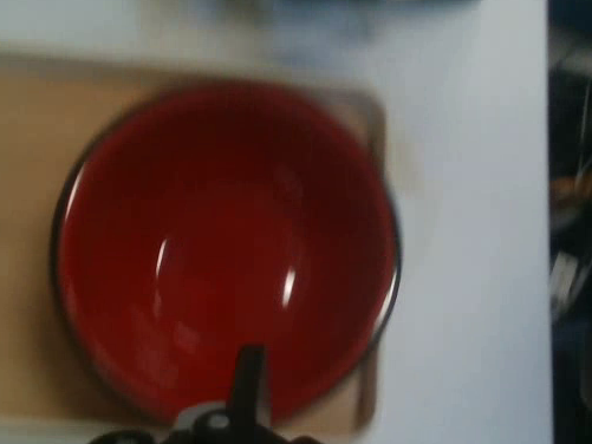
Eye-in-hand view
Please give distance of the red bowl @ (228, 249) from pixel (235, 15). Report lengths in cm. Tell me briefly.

Somewhere around 14.5 centimetres.

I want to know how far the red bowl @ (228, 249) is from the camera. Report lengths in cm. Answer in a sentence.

Its depth is about 37.4 centimetres.

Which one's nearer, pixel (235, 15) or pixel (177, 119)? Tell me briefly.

pixel (177, 119)

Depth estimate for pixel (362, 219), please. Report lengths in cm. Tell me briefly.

Maybe 35.6 centimetres.

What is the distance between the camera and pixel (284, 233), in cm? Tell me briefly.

37.8 centimetres from the camera.

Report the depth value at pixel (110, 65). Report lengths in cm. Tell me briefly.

40.5 centimetres or so.

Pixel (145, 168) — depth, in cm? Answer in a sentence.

It's 35.4 centimetres away.

